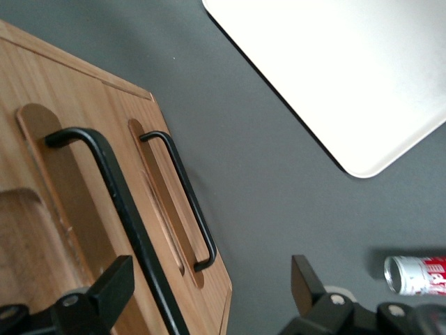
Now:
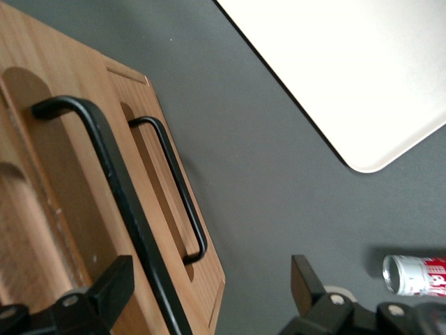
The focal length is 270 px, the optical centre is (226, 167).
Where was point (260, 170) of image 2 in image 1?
[263, 179]
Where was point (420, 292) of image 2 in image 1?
[421, 290]
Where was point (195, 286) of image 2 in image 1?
[205, 292]
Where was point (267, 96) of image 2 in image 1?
[266, 109]
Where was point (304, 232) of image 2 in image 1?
[307, 237]
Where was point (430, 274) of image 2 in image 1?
[429, 273]
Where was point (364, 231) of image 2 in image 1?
[364, 234]
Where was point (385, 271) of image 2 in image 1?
[387, 271]
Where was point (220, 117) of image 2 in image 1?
[223, 130]
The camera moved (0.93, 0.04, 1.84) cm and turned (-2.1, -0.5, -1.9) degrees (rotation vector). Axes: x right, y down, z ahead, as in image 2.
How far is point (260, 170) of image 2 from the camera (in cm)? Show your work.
Match in image 1: (263, 179)
Lens distortion: small
Corrected for the turn = (263, 179) rotated by (2.1, 0.5, 1.9) degrees = (265, 170)
Disparity in x = 265 - 260 = 5 px, too small to triangulate
Depth ~ 40.7 cm
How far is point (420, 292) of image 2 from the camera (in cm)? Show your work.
Match in image 1: (421, 290)
Lens distortion: small
Corrected for the turn = (421, 290) rotated by (2.1, 0.5, 1.9) degrees = (417, 285)
Disparity in y = 285 - 292 = -7 px, too small to triangulate
Depth ~ 35.4 cm
